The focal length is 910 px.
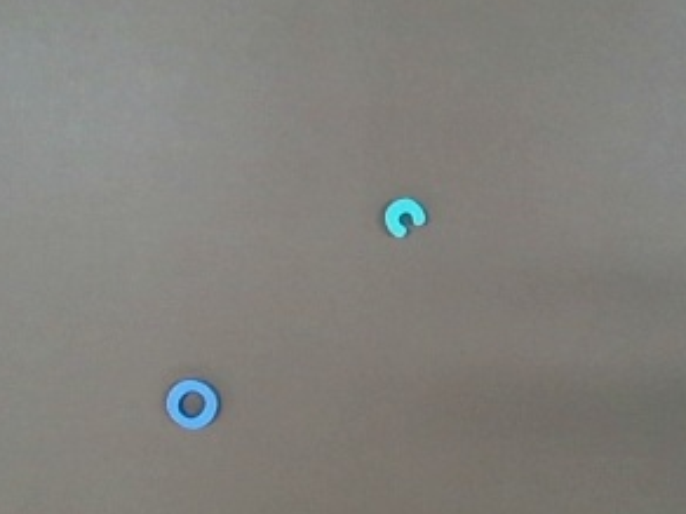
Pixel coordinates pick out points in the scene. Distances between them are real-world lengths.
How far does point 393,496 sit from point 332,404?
7.5 centimetres

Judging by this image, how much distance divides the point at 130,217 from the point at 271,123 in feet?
0.358

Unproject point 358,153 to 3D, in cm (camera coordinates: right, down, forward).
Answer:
(1.0, -6.6, 58.7)

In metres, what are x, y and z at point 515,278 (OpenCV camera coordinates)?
(0.113, 0.014, 0.595)

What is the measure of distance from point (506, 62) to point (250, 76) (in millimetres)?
164

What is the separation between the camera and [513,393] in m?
0.601

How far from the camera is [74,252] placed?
59.0cm

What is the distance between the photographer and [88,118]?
58.2cm

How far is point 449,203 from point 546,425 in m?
0.162

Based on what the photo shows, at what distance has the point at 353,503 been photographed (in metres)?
0.607

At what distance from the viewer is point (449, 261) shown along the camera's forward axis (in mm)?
594

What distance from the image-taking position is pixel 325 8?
0.577 m

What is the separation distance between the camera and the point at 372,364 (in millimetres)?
599

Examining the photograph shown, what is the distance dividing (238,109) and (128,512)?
0.909ft

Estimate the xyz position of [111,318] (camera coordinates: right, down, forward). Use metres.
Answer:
(-0.151, 0.040, 0.595)

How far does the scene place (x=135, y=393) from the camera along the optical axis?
23.60 inches

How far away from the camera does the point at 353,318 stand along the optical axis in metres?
0.597

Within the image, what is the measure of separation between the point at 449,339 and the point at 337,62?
0.194 meters
